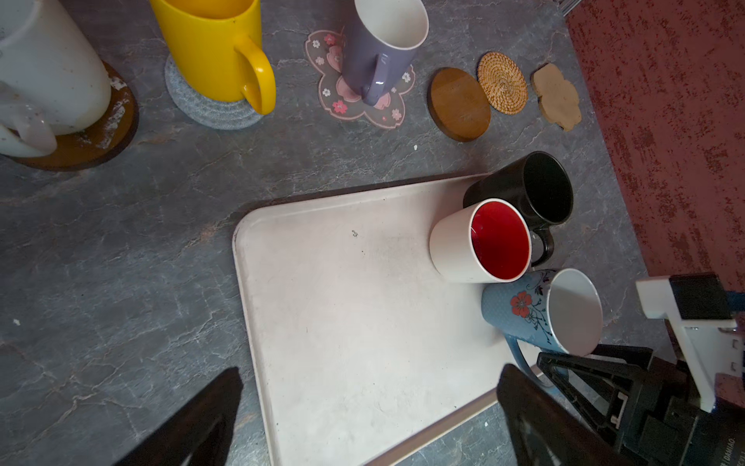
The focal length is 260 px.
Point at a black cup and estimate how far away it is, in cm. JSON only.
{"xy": [539, 169], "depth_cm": 32.3}
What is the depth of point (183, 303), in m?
0.243
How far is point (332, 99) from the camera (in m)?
0.333
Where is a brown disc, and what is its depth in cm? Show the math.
Position in the image: (456, 98)
Endpoints: (437, 72), (478, 136)
Size in the image = √((478 − 437)² + (136 − 72)²) = 76 px
True size ≈ 10.9 cm
Depth = focal length × true size / size in the image = 260 × 10.9 / 76 = 37.3 cm
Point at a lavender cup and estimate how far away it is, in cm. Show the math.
Position in the image: (386, 28)
Endpoints: (342, 52), (415, 52)
Size in the image = 415 − 342 = 73 px
True size ≈ 8.6 cm
Depth = focal length × true size / size in the image = 260 × 8.6 / 73 = 30.6 cm
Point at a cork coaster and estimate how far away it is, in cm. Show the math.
Position in the image: (500, 76)
Endpoints: (488, 53), (517, 112)
Size in the image = √((517 − 488)² + (112 − 53)²) = 66 px
True size ≈ 10.8 cm
Depth = focal length × true size / size in the image = 260 × 10.8 / 66 = 42.5 cm
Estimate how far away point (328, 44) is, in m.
0.345
